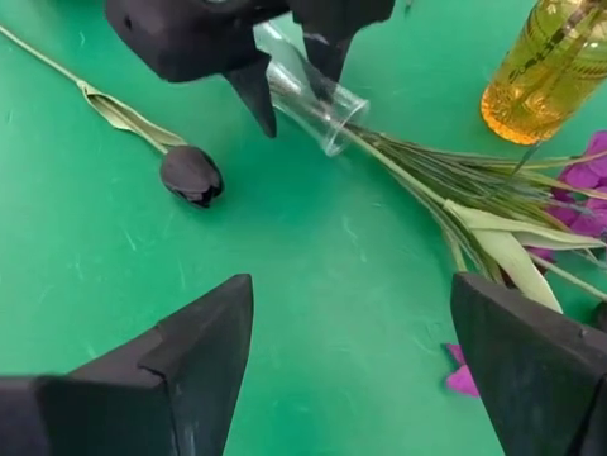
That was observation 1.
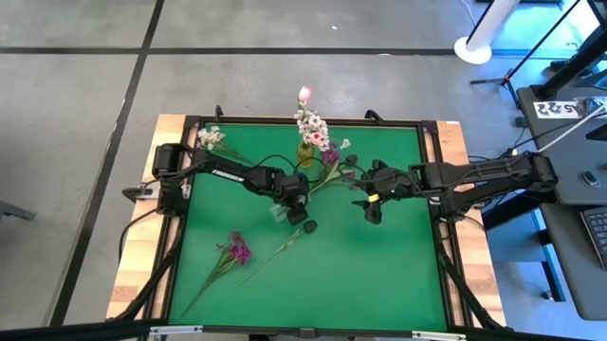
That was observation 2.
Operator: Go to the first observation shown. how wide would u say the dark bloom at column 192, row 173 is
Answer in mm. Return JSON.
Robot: {"estimate_mm": 45}
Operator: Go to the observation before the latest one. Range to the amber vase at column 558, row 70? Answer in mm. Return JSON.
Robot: {"estimate_mm": 254}
